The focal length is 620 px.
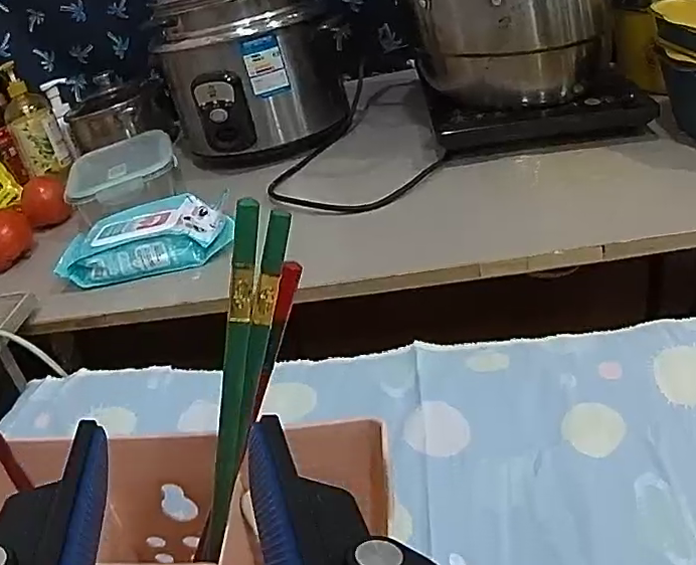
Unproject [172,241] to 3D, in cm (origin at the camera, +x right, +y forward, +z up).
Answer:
(-17.7, 61.4, 4.2)

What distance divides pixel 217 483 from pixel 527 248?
0.391 m

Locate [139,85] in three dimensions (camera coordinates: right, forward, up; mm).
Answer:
(-336, 964, 332)

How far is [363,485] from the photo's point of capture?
0.801 feet

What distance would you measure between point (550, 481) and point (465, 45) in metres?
0.487

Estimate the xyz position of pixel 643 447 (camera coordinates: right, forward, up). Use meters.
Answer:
(0.196, 0.360, -0.101)

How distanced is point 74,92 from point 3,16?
0.217m

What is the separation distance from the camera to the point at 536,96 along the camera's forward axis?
2.218ft

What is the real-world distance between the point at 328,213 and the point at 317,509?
1.901ft

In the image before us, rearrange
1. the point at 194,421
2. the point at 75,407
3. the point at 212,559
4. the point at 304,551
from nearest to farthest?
the point at 304,551
the point at 212,559
the point at 194,421
the point at 75,407

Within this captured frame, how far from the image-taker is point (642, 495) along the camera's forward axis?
1.085 ft

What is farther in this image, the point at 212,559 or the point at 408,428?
the point at 408,428

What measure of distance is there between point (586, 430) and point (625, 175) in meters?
0.338

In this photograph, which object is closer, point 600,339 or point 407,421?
point 407,421

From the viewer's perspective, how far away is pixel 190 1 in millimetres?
720

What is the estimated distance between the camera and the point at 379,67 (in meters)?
1.071

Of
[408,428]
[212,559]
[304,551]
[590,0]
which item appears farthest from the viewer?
[590,0]

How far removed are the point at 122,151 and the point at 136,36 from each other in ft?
1.151

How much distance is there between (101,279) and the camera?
619mm

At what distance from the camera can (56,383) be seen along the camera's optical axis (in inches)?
20.57

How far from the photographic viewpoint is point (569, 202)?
23.13 inches

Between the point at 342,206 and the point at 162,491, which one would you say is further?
the point at 342,206

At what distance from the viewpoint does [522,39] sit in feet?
2.066
